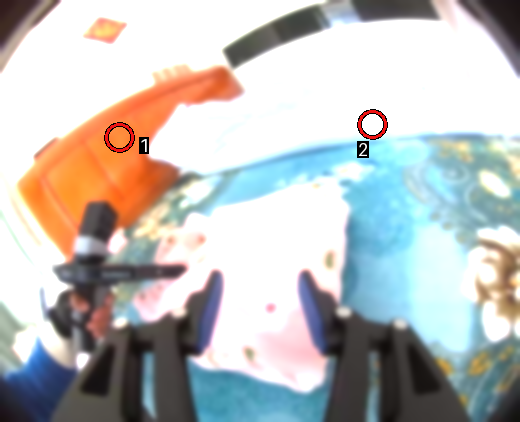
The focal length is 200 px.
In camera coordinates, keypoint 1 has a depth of 74.2 centimetres.
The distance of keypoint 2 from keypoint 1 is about 105.6 centimetres.
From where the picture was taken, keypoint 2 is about 40.3 centimetres away.
